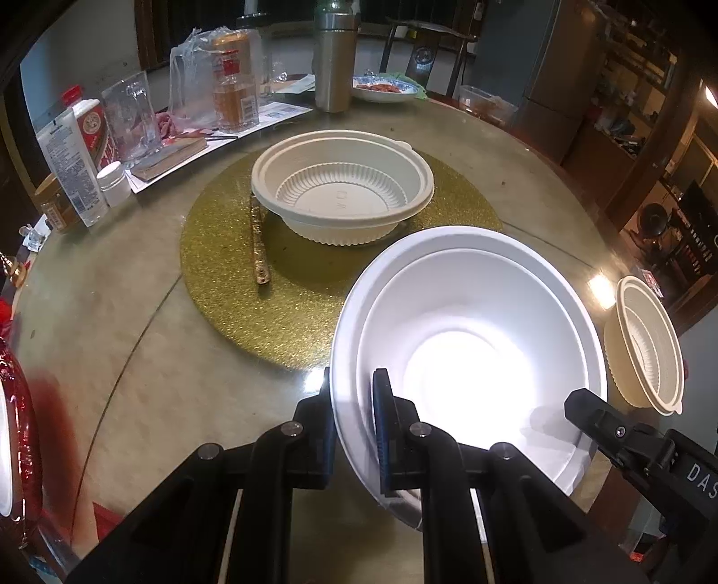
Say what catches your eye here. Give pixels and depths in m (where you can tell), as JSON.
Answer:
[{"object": "cream ribbed bowl", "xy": [341, 188], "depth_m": 0.255}, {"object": "gold stick", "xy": [260, 242], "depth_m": 0.208}, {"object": "round gold mat", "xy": [233, 278], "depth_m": 0.201}, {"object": "glass mug", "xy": [132, 117]}, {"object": "steel flask", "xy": [334, 54]}, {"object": "white bowl", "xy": [471, 332], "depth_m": 0.162}]

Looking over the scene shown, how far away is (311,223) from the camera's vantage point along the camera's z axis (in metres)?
0.163

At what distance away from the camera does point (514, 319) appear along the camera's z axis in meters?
0.155

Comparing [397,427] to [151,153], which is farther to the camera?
[151,153]

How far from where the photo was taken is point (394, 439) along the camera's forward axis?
7.4cm

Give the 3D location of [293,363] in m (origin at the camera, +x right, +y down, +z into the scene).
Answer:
(-0.041, 0.038, 0.174)

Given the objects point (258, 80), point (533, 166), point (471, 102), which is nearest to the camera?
point (258, 80)

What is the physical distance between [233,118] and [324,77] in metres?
0.165

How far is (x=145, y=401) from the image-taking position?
16.1cm

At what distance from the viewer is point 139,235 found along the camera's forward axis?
24.6 cm

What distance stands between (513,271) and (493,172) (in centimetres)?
32.6

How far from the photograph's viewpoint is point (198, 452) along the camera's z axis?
2.47 inches

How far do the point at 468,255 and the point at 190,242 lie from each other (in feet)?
0.755

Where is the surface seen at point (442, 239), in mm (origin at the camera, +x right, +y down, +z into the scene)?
(46, -34, 139)

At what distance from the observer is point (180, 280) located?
22.0cm

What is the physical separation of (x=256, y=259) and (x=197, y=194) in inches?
7.15

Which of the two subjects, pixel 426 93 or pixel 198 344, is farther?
pixel 426 93

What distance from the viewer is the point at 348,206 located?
243mm
